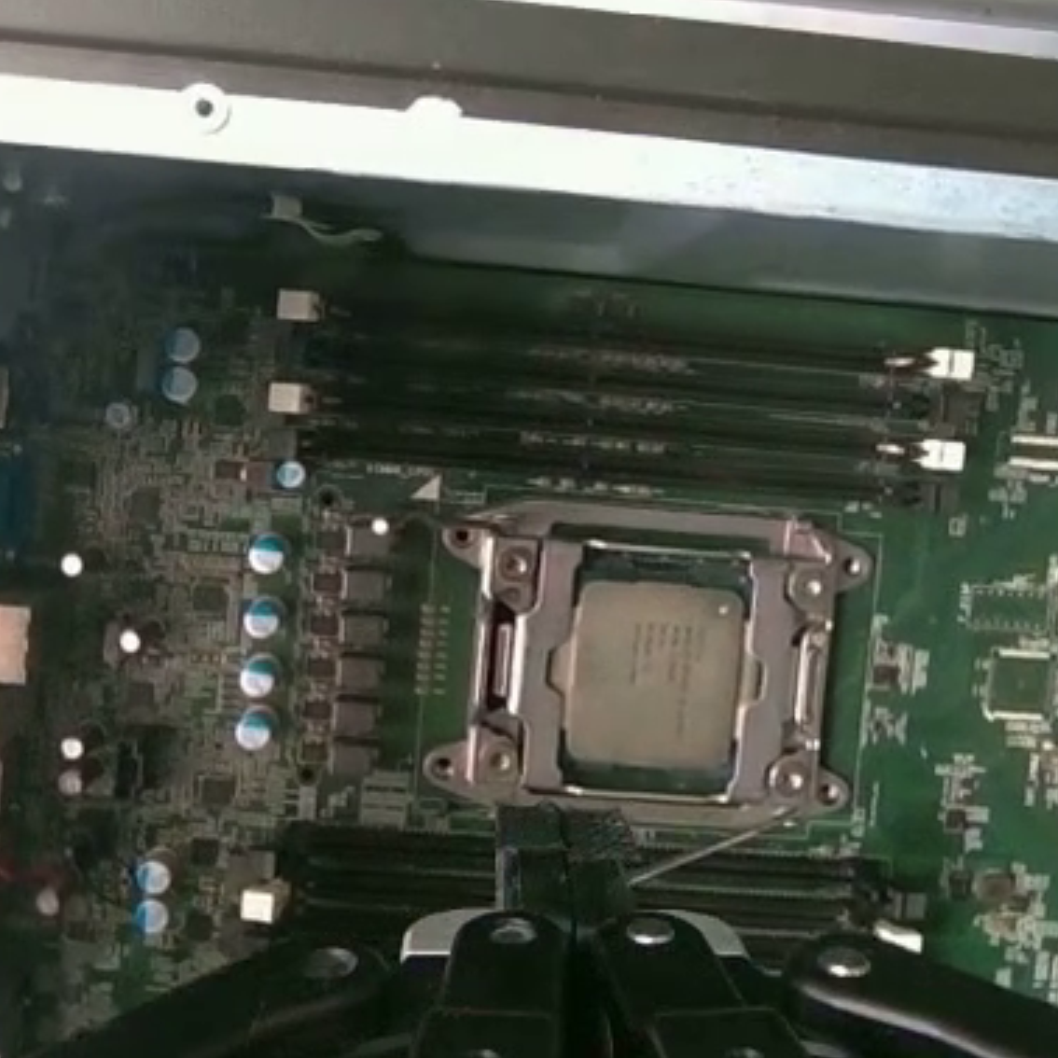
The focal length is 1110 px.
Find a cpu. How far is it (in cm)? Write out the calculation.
Position in the image: (650, 681)
Edge pixels: (643, 773), (653, 580)
Apparent size = √((653 - 643)² + (773 - 580)²) = 193 px
Actual size ≈ 4.6 cm
Distance from the camera = focal length × actual size / apparent size = 1110 × 4.6 / 193 = 26.5 cm
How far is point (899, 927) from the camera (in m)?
0.26
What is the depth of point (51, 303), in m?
0.26
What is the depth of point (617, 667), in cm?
26.3
